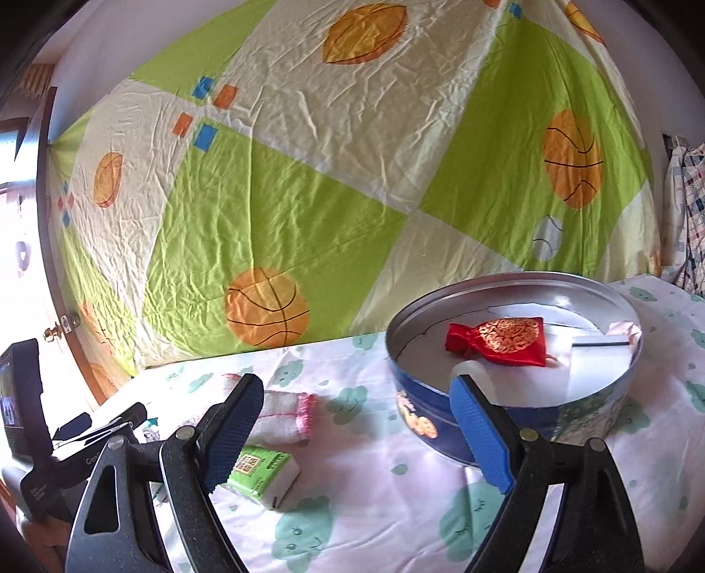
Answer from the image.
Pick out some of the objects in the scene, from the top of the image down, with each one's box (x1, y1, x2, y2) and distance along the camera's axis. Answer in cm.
round blue metal tin: [386, 272, 641, 465]; 17.9 cm
red drawstring pouch: [445, 317, 547, 367]; 24.1 cm
green tissue pack: [226, 446, 300, 509]; 17.0 cm

